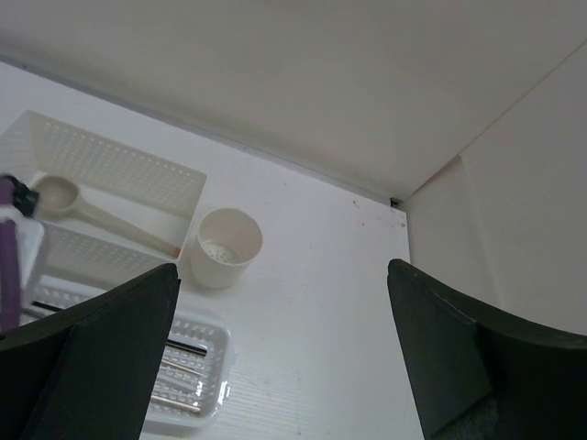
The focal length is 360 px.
[request] How far do I need to slide sideways to line up with the rectangular box at x=101, y=160?
[reply] left by 22.0 cm
[request] By how much should the gripper move forward to bring its tips level with the cream round cup at x=225, y=246?
[reply] ~20.6 cm
[request] Give me the side offset to the cream round cup at x=225, y=246, measured from the fingertips.
[reply] left by 8.7 cm
[request] What's the approach distance from the fingertips to the rectangular box at x=101, y=160?
[reply] ~24.5 cm
[request] Left/right offset of the beige spoon at x=55, y=194 with respect to the end effector?
[reply] left by 27.3 cm
[request] Tell me the distance from the camera to the beige spoon at x=55, y=194.
[reply] ~41.8 cm
